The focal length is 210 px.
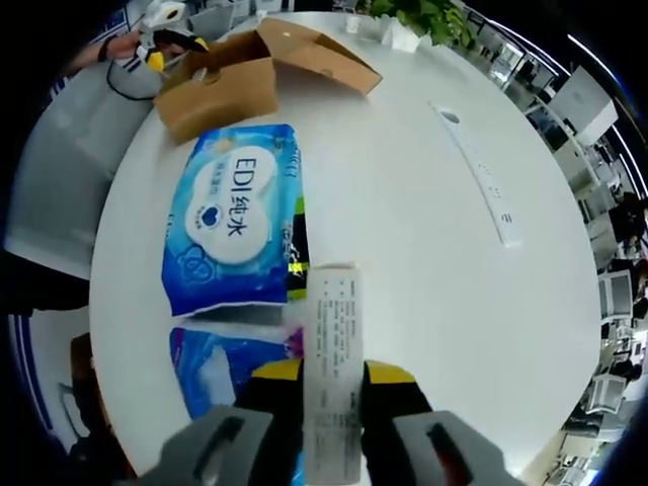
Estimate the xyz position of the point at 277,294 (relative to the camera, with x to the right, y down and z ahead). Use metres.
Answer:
(-0.037, 0.023, 0.138)

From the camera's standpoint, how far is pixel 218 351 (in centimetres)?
10.3

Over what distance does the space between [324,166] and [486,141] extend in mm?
336

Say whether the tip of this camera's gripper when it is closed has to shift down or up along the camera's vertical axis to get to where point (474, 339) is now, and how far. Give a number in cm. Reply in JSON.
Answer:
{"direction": "down", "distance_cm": 2.8}

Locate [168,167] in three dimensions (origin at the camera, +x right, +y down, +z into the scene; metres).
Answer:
(-0.217, -0.122, 0.199)

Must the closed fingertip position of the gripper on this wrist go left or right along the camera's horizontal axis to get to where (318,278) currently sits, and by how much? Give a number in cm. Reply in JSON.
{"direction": "left", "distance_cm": 1.8}

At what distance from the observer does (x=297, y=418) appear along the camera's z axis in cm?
6.1

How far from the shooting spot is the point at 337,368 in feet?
0.278

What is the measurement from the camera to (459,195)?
8.89 inches

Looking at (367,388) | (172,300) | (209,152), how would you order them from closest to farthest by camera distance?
(367,388), (172,300), (209,152)

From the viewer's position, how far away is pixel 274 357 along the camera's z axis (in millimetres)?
110

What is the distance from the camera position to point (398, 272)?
0.619 feet

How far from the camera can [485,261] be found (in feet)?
0.669

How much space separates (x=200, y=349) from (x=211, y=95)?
0.883ft

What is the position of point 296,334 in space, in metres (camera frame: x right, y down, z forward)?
(-0.022, 0.045, 0.123)

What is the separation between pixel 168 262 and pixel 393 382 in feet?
0.561

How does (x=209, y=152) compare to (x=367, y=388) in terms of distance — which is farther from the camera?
(x=209, y=152)

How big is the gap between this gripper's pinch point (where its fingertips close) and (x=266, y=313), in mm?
77

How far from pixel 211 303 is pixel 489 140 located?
50.2 cm

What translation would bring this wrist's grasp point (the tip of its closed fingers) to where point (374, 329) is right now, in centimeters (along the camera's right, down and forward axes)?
(2.3, 0.4, 4.4)

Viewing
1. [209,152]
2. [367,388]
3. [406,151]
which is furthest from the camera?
[406,151]

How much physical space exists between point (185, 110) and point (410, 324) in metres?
0.349

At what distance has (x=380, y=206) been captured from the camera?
8.14 inches

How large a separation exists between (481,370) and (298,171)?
273 millimetres

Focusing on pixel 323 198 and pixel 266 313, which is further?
pixel 323 198

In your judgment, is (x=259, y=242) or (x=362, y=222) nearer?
(x=259, y=242)

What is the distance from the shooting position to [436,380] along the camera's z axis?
0.162 m
